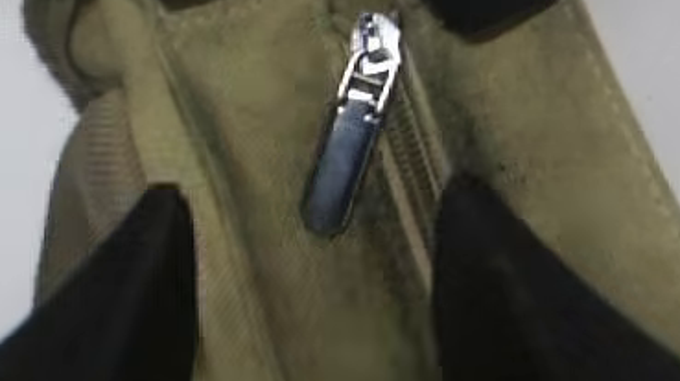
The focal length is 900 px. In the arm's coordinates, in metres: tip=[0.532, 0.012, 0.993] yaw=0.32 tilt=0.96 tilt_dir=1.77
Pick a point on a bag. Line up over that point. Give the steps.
Bag: pixel (199, 50)
Spot straight below the gripper: (257, 360)
Gap right in the picture ≈ -0.016 m
Gap up in the picture ≈ 0.063 m
Picture right, in the arm's axes = (cos(yaw), sin(yaw)) = (cos(0.32), sin(0.32)) = (0.949, 0.315)
Picture up, in the arm's axes = (-sin(yaw), cos(yaw)) = (-0.315, 0.949)
Move = gap right × picture right + gap up × picture up = -0.016 × (0.949, 0.315) + 0.063 × (-0.315, 0.949) = (-0.035, 0.055) m
New position = tip + move = (0.532, 0.012) + (-0.035, 0.055) = (0.497, 0.067) m
Distance to move = √((-0.035)² + 0.055²) = 0.065 m
Lined up before moving (within 0.02 m)? 0.065 ≥ 0.02, so no
